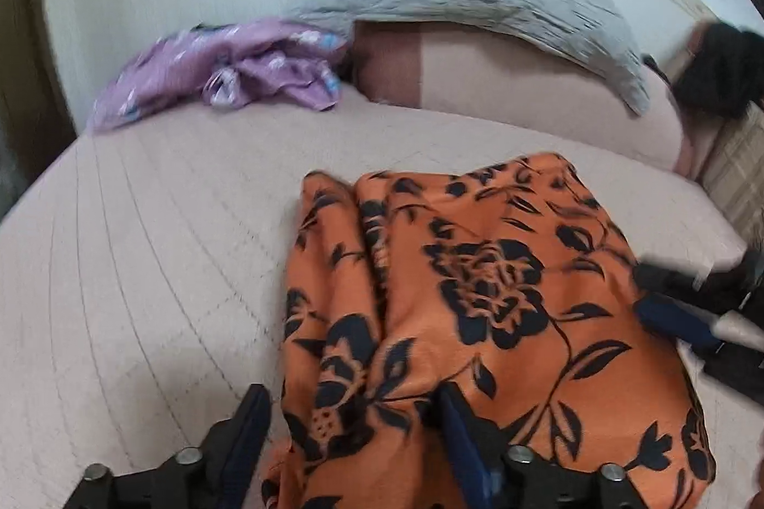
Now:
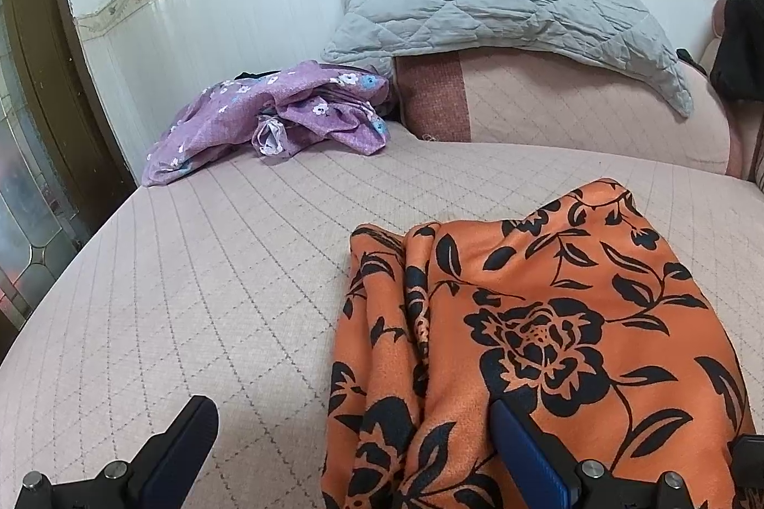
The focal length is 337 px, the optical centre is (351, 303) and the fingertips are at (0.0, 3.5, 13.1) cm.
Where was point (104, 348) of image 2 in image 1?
[45, 294]
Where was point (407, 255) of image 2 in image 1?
[359, 197]
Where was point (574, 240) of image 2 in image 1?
[521, 194]
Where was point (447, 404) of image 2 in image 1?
[408, 322]
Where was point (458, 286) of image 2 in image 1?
[416, 213]
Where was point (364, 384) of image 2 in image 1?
[322, 307]
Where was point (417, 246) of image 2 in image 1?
[371, 188]
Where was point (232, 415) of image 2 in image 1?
[180, 354]
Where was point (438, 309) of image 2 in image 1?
[397, 236]
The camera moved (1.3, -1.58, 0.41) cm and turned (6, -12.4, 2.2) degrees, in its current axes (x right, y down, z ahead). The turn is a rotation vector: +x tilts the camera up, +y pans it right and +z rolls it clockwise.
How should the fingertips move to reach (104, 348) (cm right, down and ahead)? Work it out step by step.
In image 1: (45, 294)
Lens distortion: too large to triangulate
Depth ≈ 23.7 cm
Right of the camera ≈ -21.9 cm
Down from the camera ≈ 4.0 cm
From the fingertips = (right, down, depth) - fingertips = (-21.9, 4.0, 23.7) - (0.0, 3.5, 13.1) = (-21.9, 0.5, 10.6) cm
Between the fingers? no
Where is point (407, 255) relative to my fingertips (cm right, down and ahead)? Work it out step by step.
In image 1: (359, 197)
Lens distortion: too large to triangulate
Depth ≈ 17.5 cm
Right of the camera = (x - centre x) · depth / focal length = (407 - 351) · 17.5 / 337 = 2.9 cm
Down from the camera = (y - centre y) · depth / focal length = (255 - 303) · 17.5 / 337 = -2.5 cm
From the fingertips = (right, down, depth) - fingertips = (2.9, -2.5, 17.5) - (0.0, 3.5, 13.1) = (2.9, -6.0, 4.4) cm
Between the fingers? no
